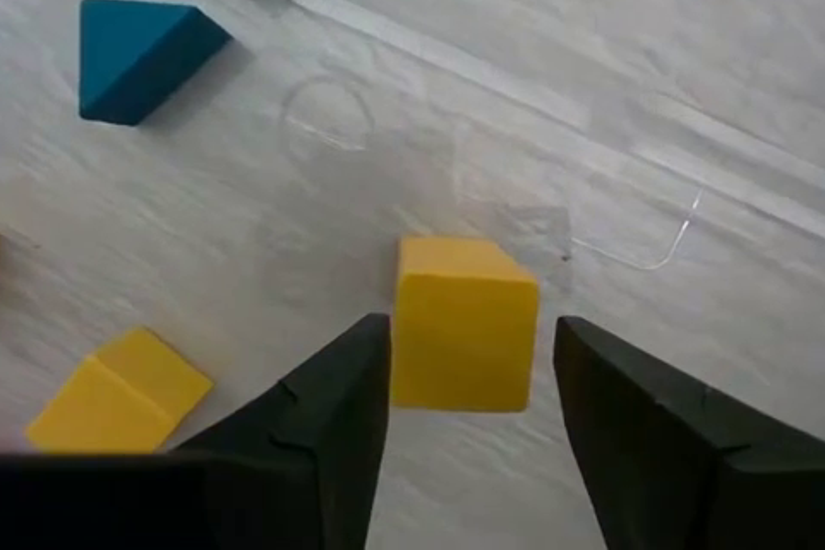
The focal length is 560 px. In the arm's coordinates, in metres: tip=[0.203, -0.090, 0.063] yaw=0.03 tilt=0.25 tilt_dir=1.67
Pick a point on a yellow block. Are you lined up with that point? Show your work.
Yellow block: at (465, 326)
Going straight down, the gripper lands at: (475, 318)
Gap right in the image ≈ -0.001 m
Gap up in the image ≈ -0.002 m
Image right, in the arm's axes = (cos(yaw), sin(yaw)) = (cos(0.03), sin(0.03)) = (1.000, 0.030)
Image up, in the arm's axes = (-sin(yaw), cos(yaw)) = (-0.030, 1.000)
Move = gap right × image right + gap up × image up = -0.001 × (1.000, 0.030) + (-0.002) × (-0.030, 1.000) = (-0.001, -0.002) m
New position = tip + move = (0.203, -0.090) + (-0.001, -0.002) = (0.202, -0.092) m
Distance to move = √((-0.001)² + (-0.002)²) = 0.002 m
Lined up (within 0.02 m)? 0.002 < 0.02, so yes
